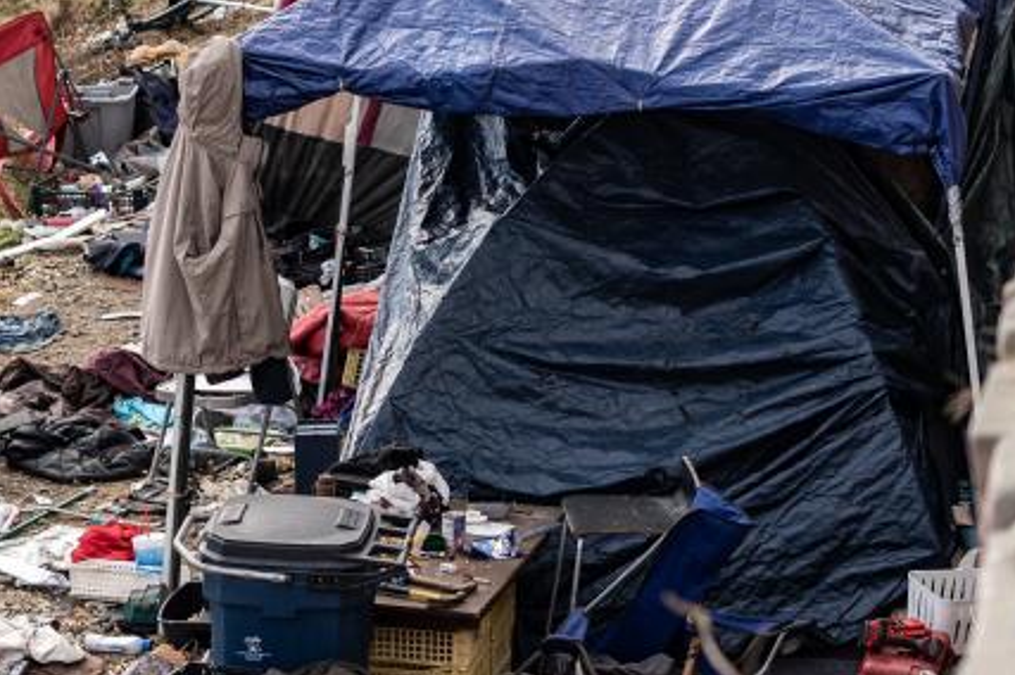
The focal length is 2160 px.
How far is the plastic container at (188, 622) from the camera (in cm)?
672.3
